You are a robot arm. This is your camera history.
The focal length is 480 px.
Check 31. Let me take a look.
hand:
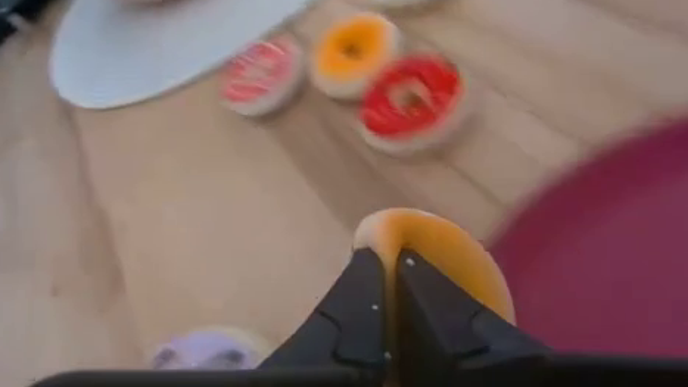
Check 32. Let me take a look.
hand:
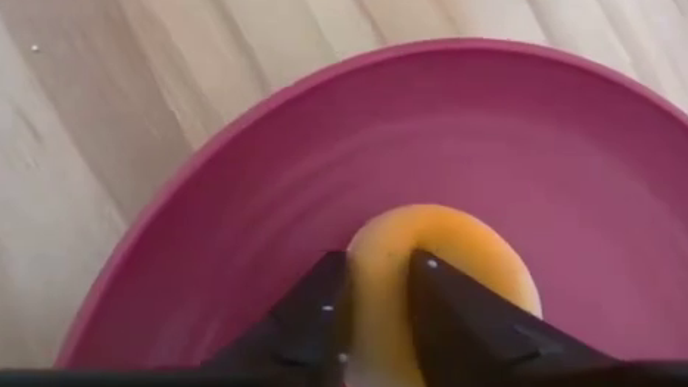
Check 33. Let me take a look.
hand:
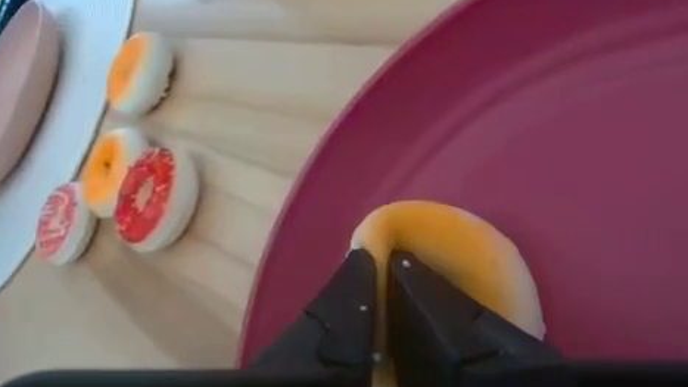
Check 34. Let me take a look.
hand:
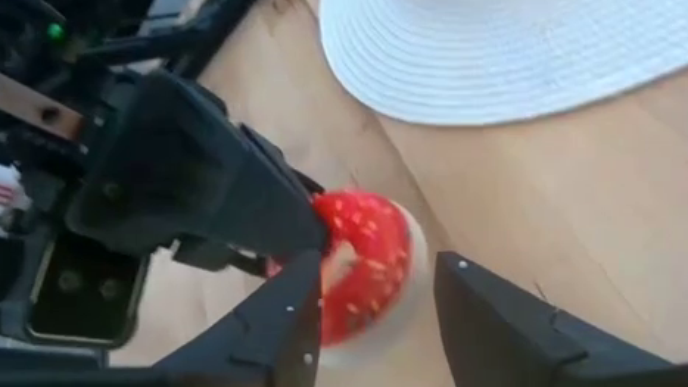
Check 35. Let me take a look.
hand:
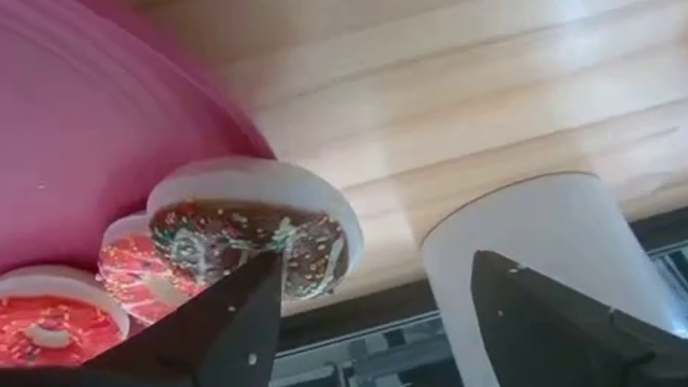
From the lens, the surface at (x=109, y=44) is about 92 mm away.
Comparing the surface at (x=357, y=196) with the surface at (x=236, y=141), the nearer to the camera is the surface at (x=236, y=141).
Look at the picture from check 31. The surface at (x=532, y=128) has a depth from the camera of 189 mm.
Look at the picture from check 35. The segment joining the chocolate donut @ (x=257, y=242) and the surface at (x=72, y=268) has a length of 92 mm.
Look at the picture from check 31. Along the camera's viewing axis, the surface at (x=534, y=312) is 149 mm out.
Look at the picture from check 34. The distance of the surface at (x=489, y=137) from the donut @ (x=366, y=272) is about 122 mm.
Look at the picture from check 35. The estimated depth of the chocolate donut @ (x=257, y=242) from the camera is 103 mm.
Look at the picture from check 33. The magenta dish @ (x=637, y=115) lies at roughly 102 mm from the camera.
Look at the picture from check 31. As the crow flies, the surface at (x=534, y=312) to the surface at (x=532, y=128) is 76 mm.
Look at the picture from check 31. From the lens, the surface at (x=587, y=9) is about 206 mm away.
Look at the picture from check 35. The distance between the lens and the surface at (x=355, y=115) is 136 mm.
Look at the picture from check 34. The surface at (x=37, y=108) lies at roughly 139 mm from the camera.
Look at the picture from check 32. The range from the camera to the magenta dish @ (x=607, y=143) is 133 mm.
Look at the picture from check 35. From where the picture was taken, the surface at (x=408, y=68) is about 125 mm away.
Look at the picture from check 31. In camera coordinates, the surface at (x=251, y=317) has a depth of 205 mm.
